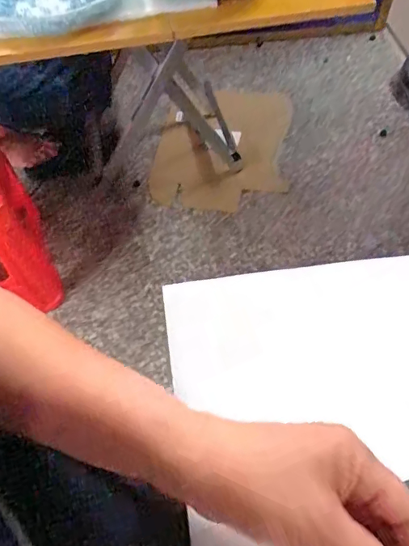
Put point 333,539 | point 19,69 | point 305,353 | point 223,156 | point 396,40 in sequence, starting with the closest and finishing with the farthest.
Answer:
point 333,539
point 305,353
point 19,69
point 223,156
point 396,40

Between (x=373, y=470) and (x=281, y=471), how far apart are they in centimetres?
4.8

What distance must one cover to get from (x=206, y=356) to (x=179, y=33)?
21.78 inches

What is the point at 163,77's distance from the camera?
92.8 centimetres

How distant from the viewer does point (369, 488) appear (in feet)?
0.835

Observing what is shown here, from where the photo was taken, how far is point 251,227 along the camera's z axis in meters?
1.111

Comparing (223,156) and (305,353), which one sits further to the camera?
(223,156)

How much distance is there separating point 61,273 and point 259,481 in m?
0.874

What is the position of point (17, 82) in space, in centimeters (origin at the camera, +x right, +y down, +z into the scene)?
(-36.8, -37.4, 87.6)

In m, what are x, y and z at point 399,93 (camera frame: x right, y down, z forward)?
(0.541, -0.501, 1.333)

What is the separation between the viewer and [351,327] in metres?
0.374

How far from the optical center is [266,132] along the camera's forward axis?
1364mm

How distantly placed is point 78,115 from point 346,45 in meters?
0.984

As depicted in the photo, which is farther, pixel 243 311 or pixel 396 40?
pixel 396 40

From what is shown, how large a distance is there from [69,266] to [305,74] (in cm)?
103.5

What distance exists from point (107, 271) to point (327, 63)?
1.020m

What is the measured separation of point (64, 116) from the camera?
1011 mm

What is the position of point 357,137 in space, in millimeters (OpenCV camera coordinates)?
(414, -369, 1305)

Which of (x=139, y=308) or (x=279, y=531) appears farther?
(x=139, y=308)

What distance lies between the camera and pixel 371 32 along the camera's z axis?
1625mm

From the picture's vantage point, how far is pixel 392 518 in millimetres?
255

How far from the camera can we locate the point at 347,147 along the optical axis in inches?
51.92

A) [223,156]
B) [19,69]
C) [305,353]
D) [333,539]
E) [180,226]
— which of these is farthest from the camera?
[223,156]
